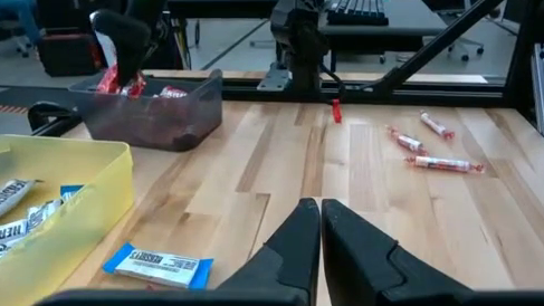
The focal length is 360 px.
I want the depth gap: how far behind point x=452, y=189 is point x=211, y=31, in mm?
4361 mm

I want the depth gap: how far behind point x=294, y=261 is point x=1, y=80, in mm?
3623 mm

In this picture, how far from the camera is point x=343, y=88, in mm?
635 mm

